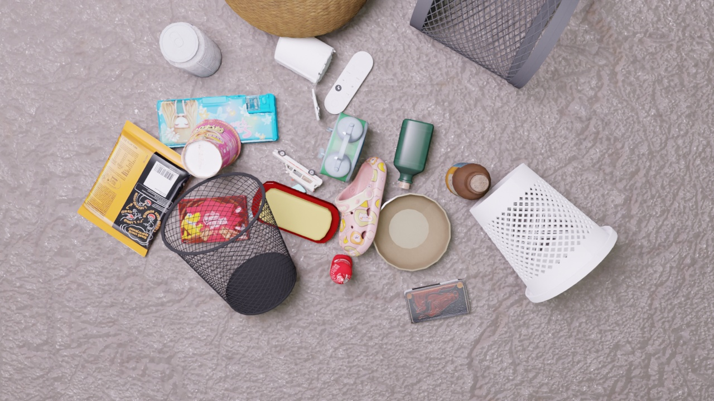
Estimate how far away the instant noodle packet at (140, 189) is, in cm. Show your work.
Opposite edges: (161, 142), (110, 235)
Real span ≈ 20.7 cm
Span in the image = √((161 - 110)² + (235 - 142)²) = 106 px
Focal length ≈ 510 px
Distance from the camera = focal length · real span / span in the image = 510 · 20.7 / 106 = 99.6 cm
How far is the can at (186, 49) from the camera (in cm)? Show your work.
Opposite edges: (160, 35), (221, 62)
Real span ≈ 12.2 cm
Span in the image = √((221 - 160)² + (62 - 35)²) = 67 px
Distance from the camera = focal length · real span / span in the image = 510 · 12.2 / 67 = 92.9 cm
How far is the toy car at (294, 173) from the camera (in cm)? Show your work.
Opposite edges: (274, 149), (318, 187)
Real span ≈ 11.4 cm
Span in the image = √((318 - 274)² + (187 - 149)²) = 58 px
Distance from the camera = focal length · real span / span in the image = 510 · 11.4 / 58 = 100.2 cm
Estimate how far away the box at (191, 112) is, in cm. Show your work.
Opposite edges: (158, 124), (276, 116)
Real span ≈ 23.0 cm
Span in the image = √((276 - 158)² + (124 - 116)²) = 118 px
Distance from the camera = focal length · real span / span in the image = 510 · 23.0 / 118 = 99.4 cm
